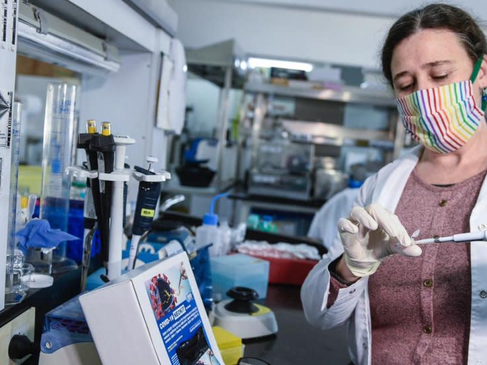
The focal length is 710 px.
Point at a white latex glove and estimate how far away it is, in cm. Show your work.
Position in the image: (373, 239)
Edges: (340, 239), (411, 238)
Size in pixels = √((411 - 340)² + (239 - 238)²) = 71 px
Actual size ≈ 11.7 cm
Depth = focal length · actual size / size in pixels = 710 · 11.7 / 71 = 117.0 cm
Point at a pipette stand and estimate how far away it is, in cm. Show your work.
Position in the image: (118, 205)
Edges: (111, 279), (122, 135)
Size in pixels = √((122 - 111)² + (279 - 135)²) = 144 px
Actual size ≈ 23.3 cm
Depth = focal length · actual size / size in pixels = 710 · 23.3 / 144 = 114.9 cm
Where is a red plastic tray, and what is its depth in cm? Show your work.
Position in the image: (288, 270)
Edges: (251, 255), (310, 270)
Size in pixels = √((310 - 251)² + (270 - 255)²) = 61 px
Actual size ≈ 15.2 cm
Depth = focal length · actual size / size in pixels = 710 · 15.2 / 61 = 176.9 cm
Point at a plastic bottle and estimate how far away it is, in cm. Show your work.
Position in the image: (211, 231)
Edges: (210, 255), (212, 198)
Size in pixels = √((212 - 210)² + (255 - 198)²) = 57 px
Actual size ≈ 13.9 cm
Depth = focal length · actual size / size in pixels = 710 · 13.9 / 57 = 173.1 cm
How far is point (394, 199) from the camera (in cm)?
135.1
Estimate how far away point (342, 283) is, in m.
1.248
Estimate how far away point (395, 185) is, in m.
1.374
